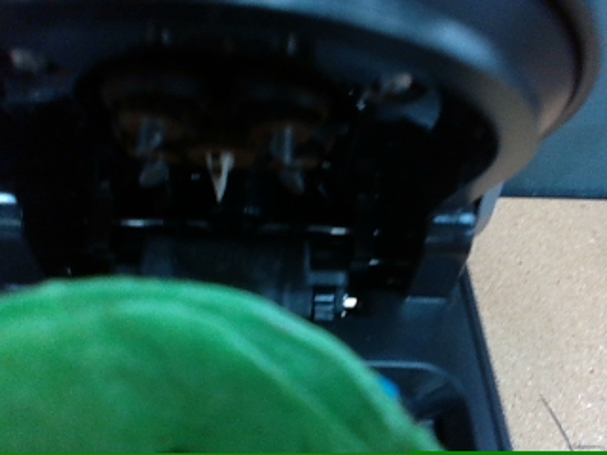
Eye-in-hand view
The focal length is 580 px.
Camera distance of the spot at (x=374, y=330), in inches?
5.3 inches
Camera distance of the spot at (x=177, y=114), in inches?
3.1 inches
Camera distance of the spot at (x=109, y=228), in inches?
5.5 inches
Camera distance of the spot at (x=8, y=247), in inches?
4.8 inches
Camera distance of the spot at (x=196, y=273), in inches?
4.2 inches
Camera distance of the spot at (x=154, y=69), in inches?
2.9 inches
